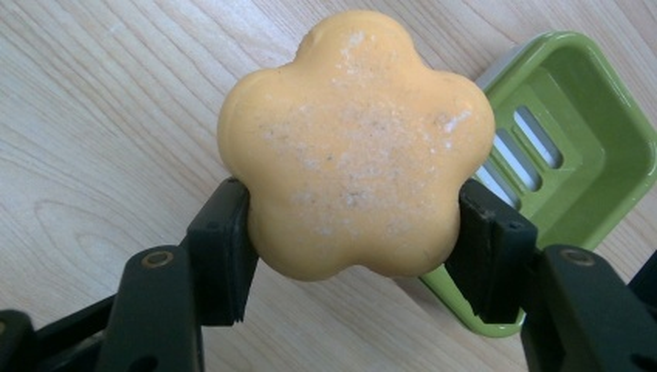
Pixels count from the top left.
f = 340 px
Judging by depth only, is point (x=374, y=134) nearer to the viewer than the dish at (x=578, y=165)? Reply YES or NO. YES
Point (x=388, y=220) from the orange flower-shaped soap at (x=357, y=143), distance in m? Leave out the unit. 0.018
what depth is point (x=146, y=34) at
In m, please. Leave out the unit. 0.147
